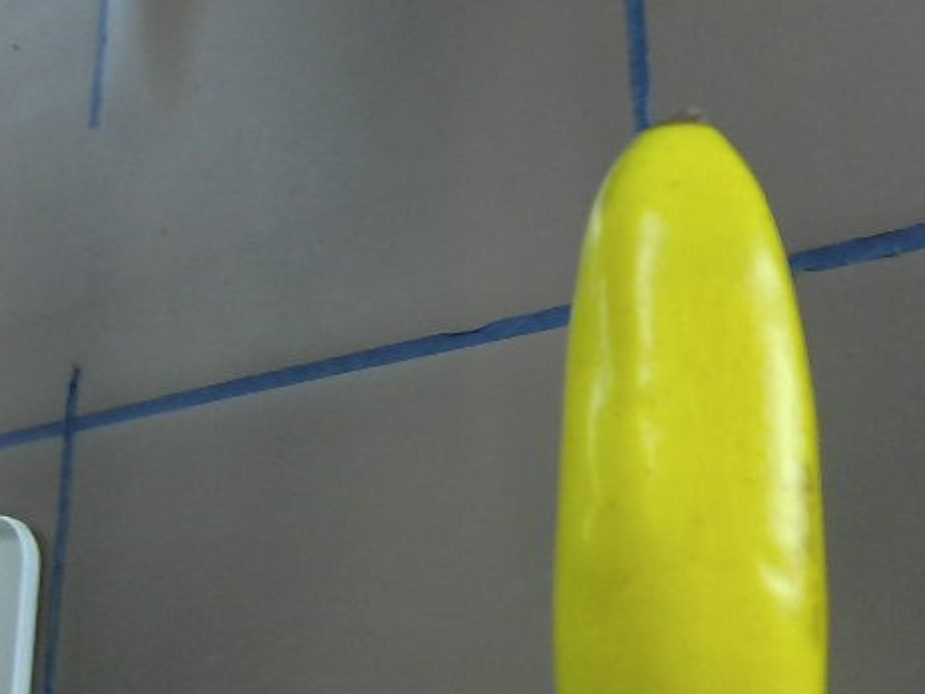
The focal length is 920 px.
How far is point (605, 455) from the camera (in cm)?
12.1
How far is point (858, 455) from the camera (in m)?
0.35
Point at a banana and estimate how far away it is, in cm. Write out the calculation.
Location: (688, 555)
Opposite edges: (559, 532), (822, 532)
Size in pixels = 822 − 559 = 263 px
Actual size ≈ 3.5 cm
Depth = focal length × actual size / size in pixels = 920 × 3.5 / 263 = 12.2 cm
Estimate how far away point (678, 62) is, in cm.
42.4
